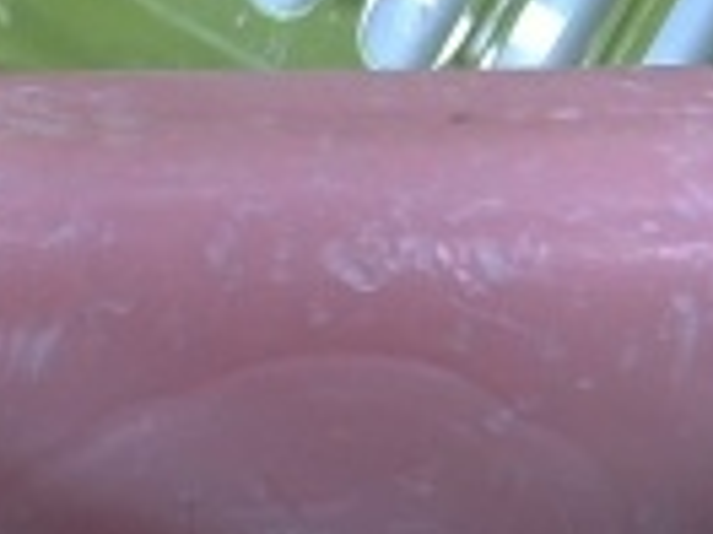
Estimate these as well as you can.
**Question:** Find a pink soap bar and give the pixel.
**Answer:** x=299, y=428

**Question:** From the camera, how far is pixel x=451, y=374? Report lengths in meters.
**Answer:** Depth: 0.068 metres.

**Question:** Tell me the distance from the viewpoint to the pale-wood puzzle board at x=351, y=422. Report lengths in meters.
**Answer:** I can't tell, because I don't see any pale-wood puzzle board.

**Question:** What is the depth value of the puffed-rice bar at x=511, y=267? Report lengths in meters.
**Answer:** I can't see the puffed-rice bar here.

